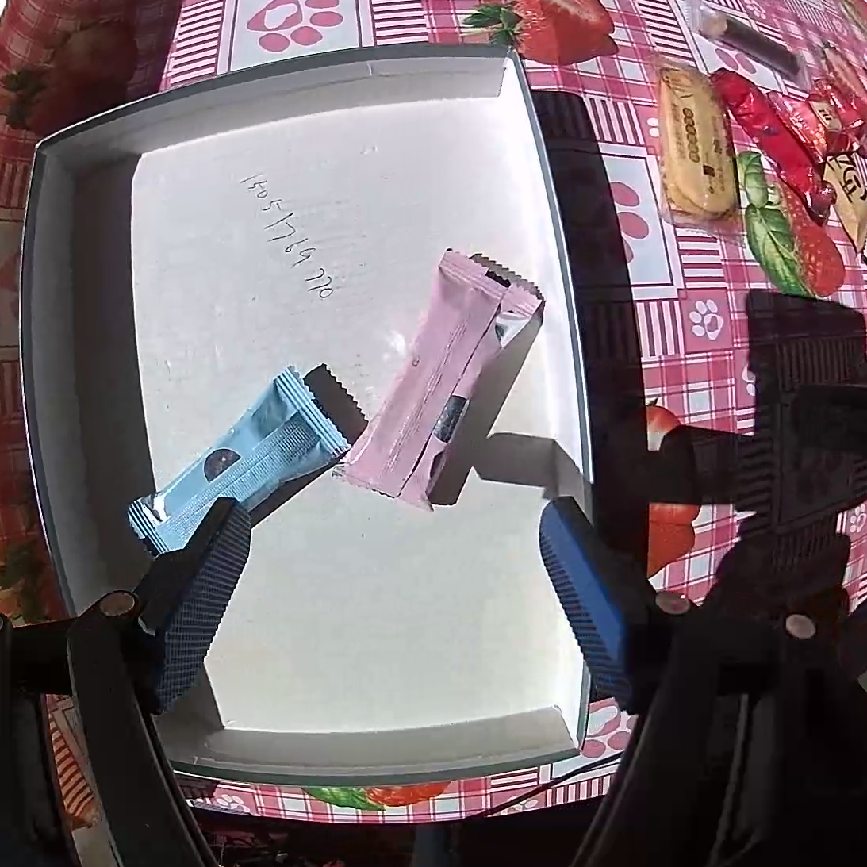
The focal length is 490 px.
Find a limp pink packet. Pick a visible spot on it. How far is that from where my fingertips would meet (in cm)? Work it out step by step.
Where the fingertips would meet: pixel (393, 504), depth ≈ 13.1 cm
Limp pink packet: pixel (477, 308), depth ≈ 17.3 cm
Ahead = object depth - fingertip depth = 17.3 - 13.1 = 4.2 cm
Right of the fingertips ≈ 3.1 cm
Down from the fingertips ≈ -6.0 cm
Total distance = sqrt(ahead^2 + right^2 + down^2) = sqrt(4.2^2 + 3.1^2 + (-6.0)^2) = 8.0 cm
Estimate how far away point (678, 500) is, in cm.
18.6
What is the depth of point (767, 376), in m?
0.186
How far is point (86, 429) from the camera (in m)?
0.187
